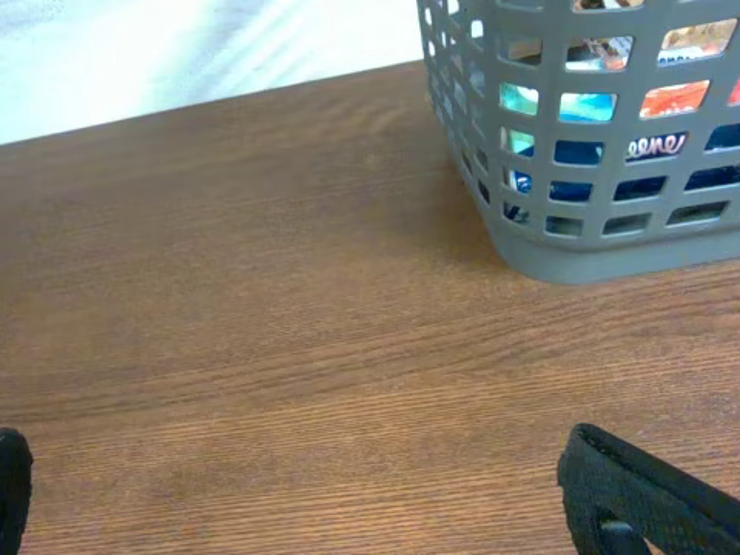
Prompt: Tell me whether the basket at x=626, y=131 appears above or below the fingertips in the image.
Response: above

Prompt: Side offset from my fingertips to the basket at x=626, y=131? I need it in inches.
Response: right 5.3 in

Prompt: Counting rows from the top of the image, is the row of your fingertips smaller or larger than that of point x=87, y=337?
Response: larger

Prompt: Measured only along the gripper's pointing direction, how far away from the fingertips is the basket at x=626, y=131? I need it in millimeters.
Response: 147 mm

